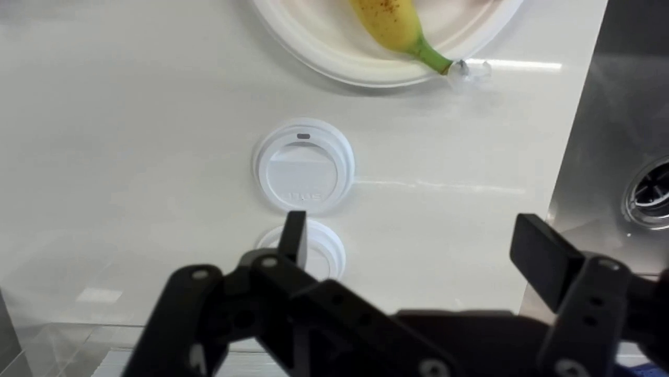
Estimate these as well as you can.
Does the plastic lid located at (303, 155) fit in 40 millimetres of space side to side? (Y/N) N
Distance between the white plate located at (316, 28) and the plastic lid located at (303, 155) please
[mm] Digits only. 103
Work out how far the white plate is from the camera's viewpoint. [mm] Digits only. 295
